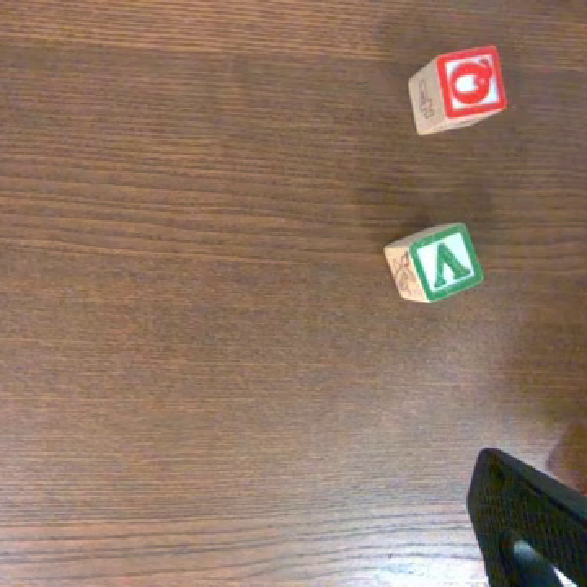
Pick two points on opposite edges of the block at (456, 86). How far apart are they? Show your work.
Real size ~ 3.3 cm
Edge pixels: (450, 55), (464, 127)
Size in pixels = sqrt((464 - 450)**2 + (127 - 55)**2) = 73 px
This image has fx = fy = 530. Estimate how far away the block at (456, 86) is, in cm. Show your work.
Depth = focal length * real size / size in pixels = 530 * 3.3 / 73 = 24.0 cm
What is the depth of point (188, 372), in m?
0.273
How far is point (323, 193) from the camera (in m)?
0.273
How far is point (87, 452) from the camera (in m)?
0.272
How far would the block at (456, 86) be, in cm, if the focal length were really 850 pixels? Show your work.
Depth = focal length * real size / size in pixels = 850 * 3.3 / 73 = 38.4 cm
